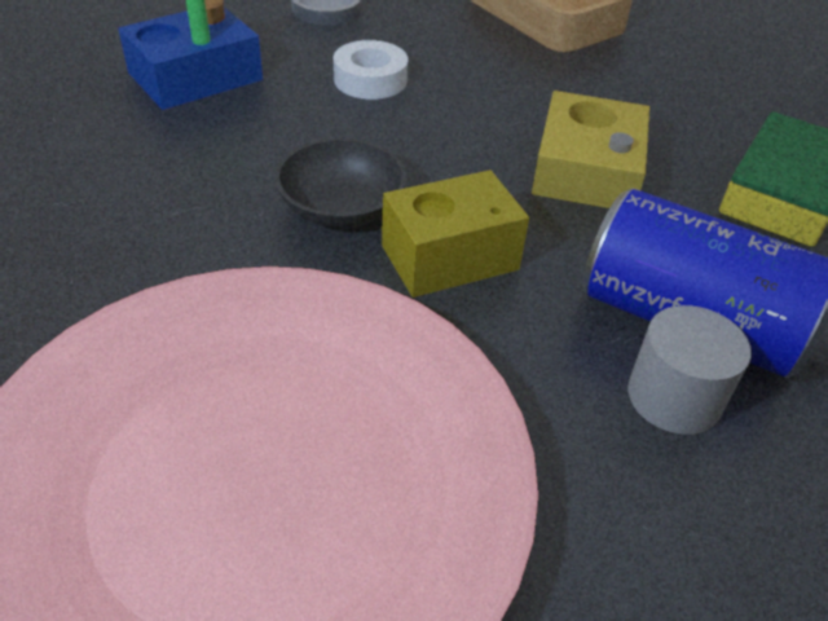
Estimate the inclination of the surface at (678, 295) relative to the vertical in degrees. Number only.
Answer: 15
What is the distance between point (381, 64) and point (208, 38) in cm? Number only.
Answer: 13.7
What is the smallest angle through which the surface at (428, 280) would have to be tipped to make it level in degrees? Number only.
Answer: 90
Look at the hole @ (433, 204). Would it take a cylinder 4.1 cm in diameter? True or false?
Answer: False.
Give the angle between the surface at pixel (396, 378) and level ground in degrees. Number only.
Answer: 18
